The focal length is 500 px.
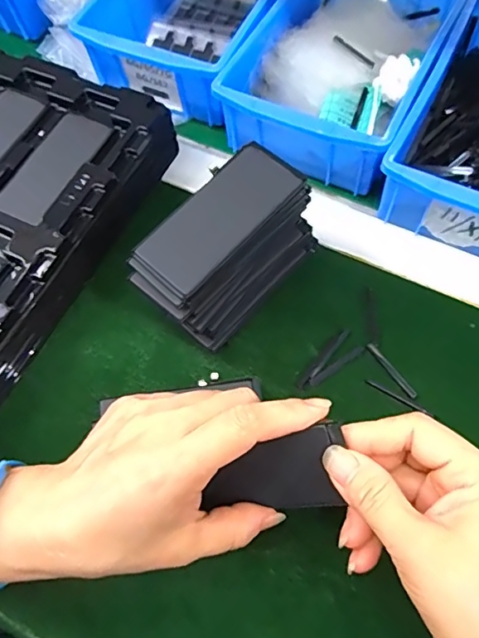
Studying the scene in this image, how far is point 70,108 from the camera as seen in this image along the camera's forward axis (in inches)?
15.22

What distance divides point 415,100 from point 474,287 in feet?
0.44

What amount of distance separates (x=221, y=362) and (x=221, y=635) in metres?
0.15

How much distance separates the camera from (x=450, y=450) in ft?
0.71

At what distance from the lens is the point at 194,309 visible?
11.31 inches

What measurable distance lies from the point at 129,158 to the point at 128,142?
0.01m

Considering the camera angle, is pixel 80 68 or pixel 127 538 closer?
pixel 127 538

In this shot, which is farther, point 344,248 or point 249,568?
point 344,248

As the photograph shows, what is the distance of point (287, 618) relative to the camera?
266mm

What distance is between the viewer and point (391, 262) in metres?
0.36

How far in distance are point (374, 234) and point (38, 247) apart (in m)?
0.23

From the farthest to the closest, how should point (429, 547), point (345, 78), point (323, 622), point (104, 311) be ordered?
point (345, 78) → point (104, 311) → point (323, 622) → point (429, 547)

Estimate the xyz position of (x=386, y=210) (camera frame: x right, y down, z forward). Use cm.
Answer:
(10.6, -7.8, 35.9)

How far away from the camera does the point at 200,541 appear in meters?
0.24

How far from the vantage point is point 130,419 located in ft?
0.80

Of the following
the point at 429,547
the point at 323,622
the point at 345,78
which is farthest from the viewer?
the point at 345,78

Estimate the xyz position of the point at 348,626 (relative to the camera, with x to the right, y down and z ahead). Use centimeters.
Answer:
(5.8, 16.3, 26.4)

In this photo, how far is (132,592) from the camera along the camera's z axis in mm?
272

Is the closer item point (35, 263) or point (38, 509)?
point (38, 509)

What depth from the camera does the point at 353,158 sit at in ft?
1.15

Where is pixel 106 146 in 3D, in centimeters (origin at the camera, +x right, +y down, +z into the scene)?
(-9.6, -12.5, 36.1)

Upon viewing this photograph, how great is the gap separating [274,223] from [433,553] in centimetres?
18.8

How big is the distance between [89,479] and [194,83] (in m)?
0.30
